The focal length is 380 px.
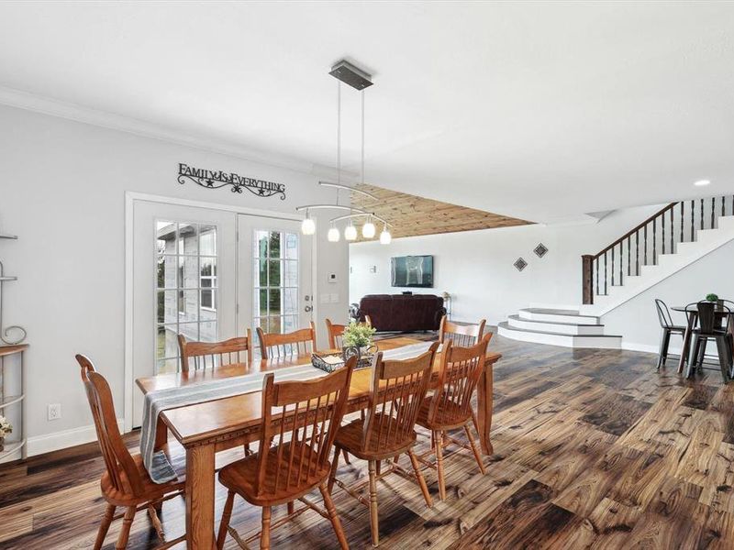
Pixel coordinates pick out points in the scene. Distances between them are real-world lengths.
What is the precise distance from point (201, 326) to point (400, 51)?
9.63 feet

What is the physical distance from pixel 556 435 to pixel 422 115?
2.93 metres

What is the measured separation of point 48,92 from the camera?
2745 millimetres

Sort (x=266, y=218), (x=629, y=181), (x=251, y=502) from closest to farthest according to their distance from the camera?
(x=251, y=502) < (x=266, y=218) < (x=629, y=181)

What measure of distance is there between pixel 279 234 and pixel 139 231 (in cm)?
137

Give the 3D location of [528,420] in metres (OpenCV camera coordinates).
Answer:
(1.54, 1.39, 3.67)

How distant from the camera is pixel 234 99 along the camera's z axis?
9.27ft

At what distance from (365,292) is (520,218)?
20.2ft

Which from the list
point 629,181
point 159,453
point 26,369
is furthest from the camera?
point 629,181

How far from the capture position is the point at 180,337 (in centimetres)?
252

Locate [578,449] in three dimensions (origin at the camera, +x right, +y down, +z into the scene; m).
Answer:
(1.68, 1.39, 3.05)

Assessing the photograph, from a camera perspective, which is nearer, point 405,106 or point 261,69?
point 261,69

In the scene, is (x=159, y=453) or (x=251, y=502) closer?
(x=251, y=502)

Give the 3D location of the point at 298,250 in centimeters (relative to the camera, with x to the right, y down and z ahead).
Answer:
(-78, -28, 442)

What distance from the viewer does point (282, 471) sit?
1.83 metres

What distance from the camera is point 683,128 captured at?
326 centimetres

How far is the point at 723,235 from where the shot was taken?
611 cm

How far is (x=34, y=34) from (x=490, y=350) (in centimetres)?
666

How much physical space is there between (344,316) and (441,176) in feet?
7.04

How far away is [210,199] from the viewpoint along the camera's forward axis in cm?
377

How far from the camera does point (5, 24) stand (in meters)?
2.00

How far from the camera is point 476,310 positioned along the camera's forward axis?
33.5 ft
